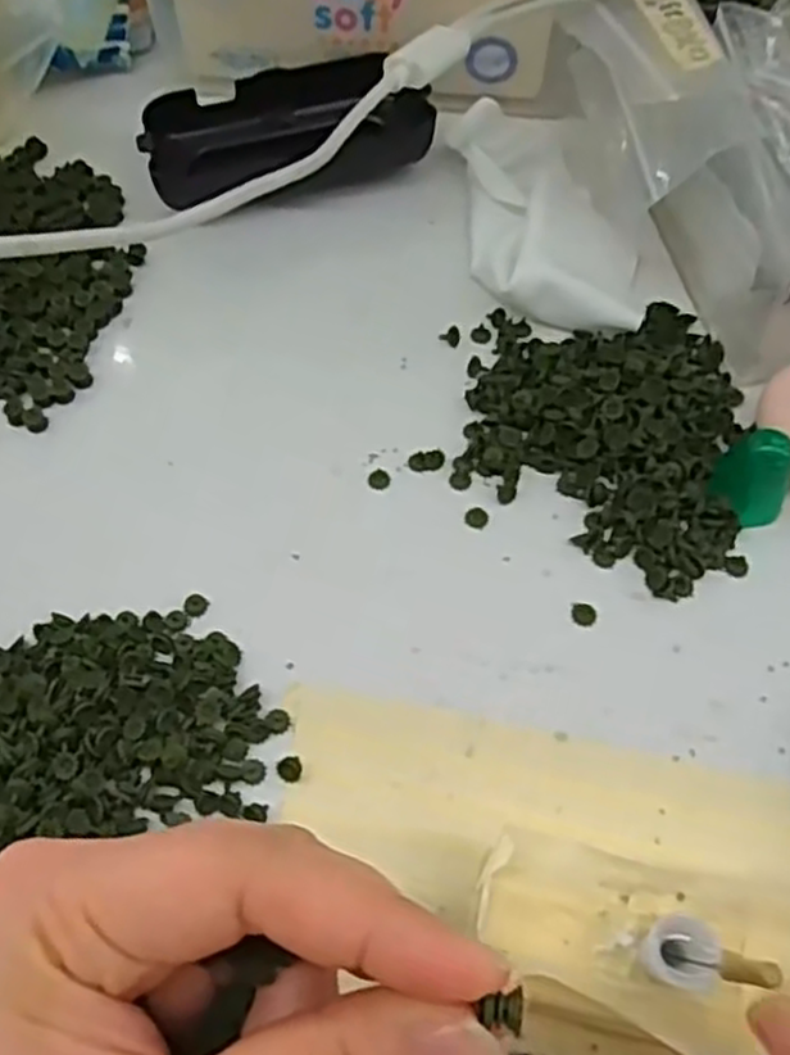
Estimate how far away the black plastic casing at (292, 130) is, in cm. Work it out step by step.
Edges: (146, 153), (435, 107)
Physical size ~ 11.7 cm
Size in the image = sqrt((435 - 146)**2 + (153 - 107)**2) = 293 px
Focal length ~ 930 px
Distance = focal length * physical size / size in the image = 930 * 11.7 / 293 = 37.1 cm
